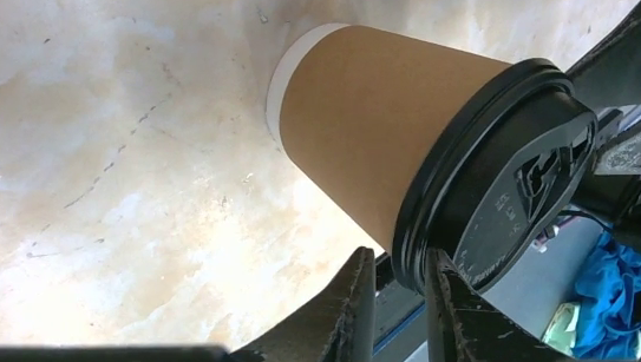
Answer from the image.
- Can you tell how far the spot at column 292, row 217 is from the camera? Give it in centimeters.
= 25
- What's the distance to the spot at column 143, row 92 from the camera position? Give it in centimeters.
= 17
- So how far away from us is the spot at column 409, row 158 in this picture? Give it in centimeters.
= 15
- What distance is the spot at column 335, row 70 from the camera at? Give it in centimeters.
= 18
